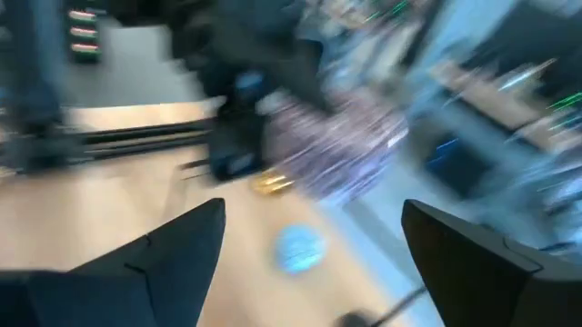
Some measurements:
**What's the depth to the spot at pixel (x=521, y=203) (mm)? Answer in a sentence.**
Measured from the camera, the spot at pixel (x=521, y=203) is 2617 millimeters away.

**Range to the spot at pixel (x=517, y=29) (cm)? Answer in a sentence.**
From the viewpoint of this photo, the spot at pixel (x=517, y=29) is 252.5 centimeters away.

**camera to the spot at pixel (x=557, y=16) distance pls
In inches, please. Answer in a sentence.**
The camera sees the spot at pixel (x=557, y=16) at a depth of 91.7 inches.

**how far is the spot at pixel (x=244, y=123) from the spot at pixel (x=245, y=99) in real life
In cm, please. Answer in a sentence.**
The real-world distance between the spot at pixel (x=245, y=99) and the spot at pixel (x=244, y=123) is approximately 1.7 centimeters.

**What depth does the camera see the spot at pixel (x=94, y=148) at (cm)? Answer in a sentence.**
The spot at pixel (x=94, y=148) sits 62.8 centimeters from the camera.

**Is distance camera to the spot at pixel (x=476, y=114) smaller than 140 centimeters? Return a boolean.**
False

